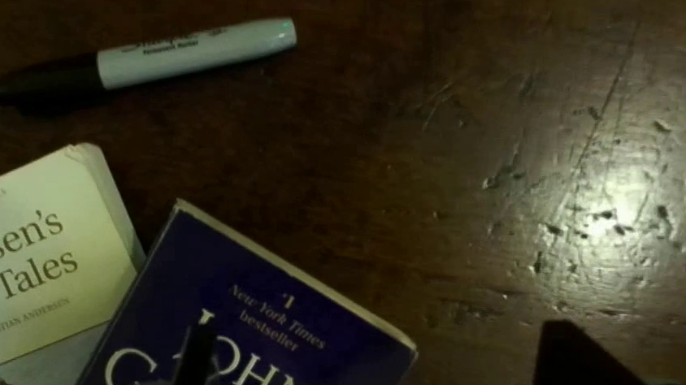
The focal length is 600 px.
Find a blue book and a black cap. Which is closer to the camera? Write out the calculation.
Blue book: at (314, 357), depth ≈ 22.5 cm
Black cap: at (61, 83), depth ≈ 26.5 cm
Comparison: 22.5 < 26.5
Answer: blue book
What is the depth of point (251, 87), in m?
0.273
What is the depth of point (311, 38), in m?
0.267
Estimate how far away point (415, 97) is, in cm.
26.6
